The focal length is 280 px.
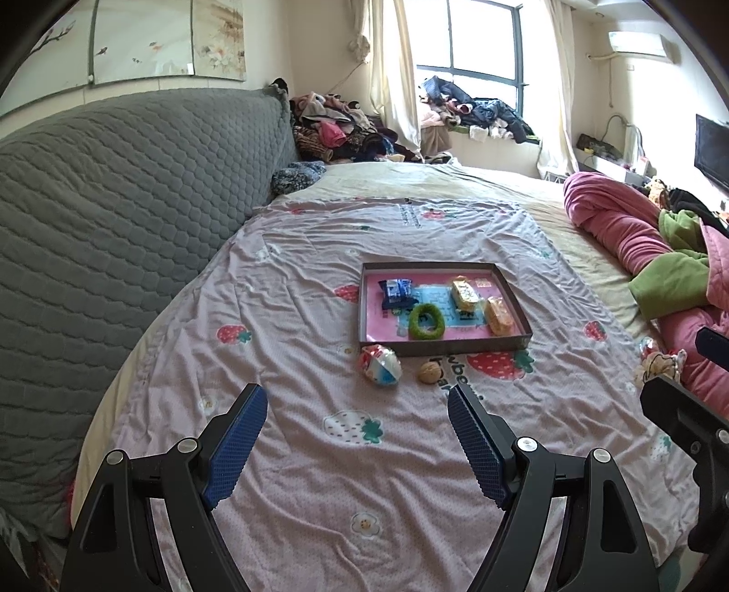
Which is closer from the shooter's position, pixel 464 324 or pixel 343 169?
pixel 464 324

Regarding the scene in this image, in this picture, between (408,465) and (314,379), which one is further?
(314,379)

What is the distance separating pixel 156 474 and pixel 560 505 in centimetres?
40.0

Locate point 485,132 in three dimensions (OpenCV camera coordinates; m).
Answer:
(1.265, -1.819, 2.213)

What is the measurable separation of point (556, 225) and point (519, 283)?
53.4cm

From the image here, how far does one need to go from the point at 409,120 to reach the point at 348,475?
2.682m

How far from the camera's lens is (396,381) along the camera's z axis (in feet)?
1.261

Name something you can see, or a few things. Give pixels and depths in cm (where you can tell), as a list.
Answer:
- walnut [429, 372]: 40.1 cm
- green ring [426, 321]
- blue packet [397, 293]: 53.1 cm
- grey quilted headboard [114, 219]
- shallow pink-bottomed tray [370, 338]

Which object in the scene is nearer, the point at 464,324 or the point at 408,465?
the point at 408,465

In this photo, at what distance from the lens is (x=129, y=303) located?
1.529 ft

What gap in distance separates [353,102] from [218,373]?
252.2 centimetres

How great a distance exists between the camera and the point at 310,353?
455 millimetres

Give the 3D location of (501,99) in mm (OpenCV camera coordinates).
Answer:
(1720, -2585, 2359)

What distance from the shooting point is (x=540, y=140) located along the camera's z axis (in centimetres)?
217.5

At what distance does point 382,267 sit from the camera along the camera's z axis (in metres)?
0.608

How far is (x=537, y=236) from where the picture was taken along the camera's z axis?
738 millimetres

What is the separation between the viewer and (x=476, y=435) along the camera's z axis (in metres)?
0.084

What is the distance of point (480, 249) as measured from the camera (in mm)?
664
